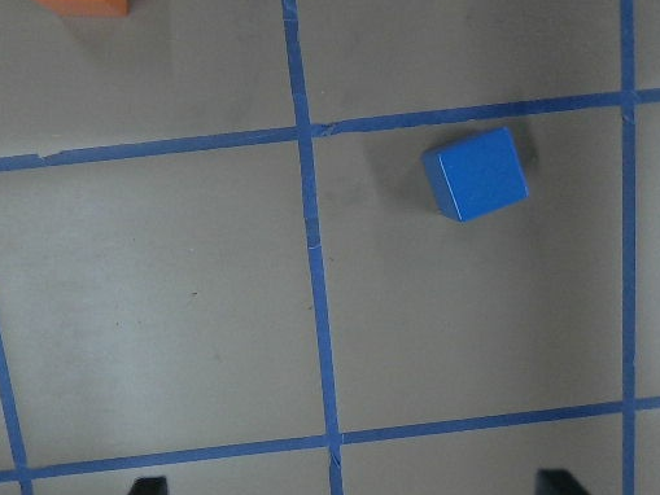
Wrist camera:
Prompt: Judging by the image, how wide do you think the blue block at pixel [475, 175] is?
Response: Around 59 millimetres

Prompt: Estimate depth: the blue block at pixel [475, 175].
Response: Around 394 millimetres

